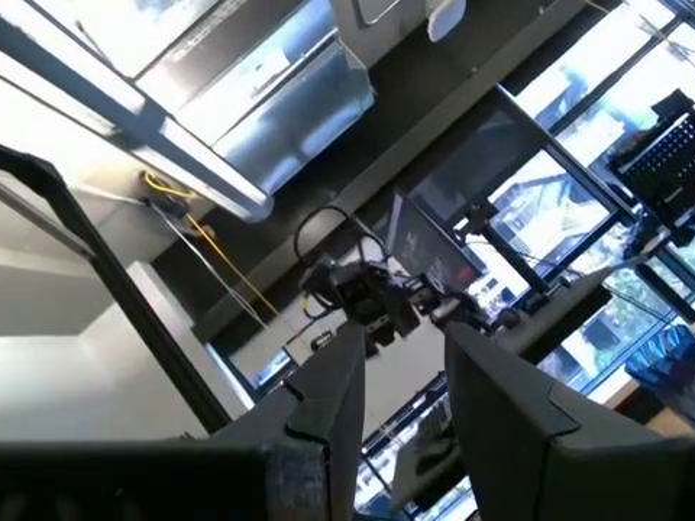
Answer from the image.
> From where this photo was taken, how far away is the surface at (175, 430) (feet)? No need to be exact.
11
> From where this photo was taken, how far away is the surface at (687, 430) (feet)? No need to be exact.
2
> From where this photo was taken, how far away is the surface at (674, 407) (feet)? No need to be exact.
2
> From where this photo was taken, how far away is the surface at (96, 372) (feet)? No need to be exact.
11
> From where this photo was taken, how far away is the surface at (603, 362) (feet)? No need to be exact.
10
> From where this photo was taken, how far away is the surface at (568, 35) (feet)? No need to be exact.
12
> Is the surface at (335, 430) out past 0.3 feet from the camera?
Nope.
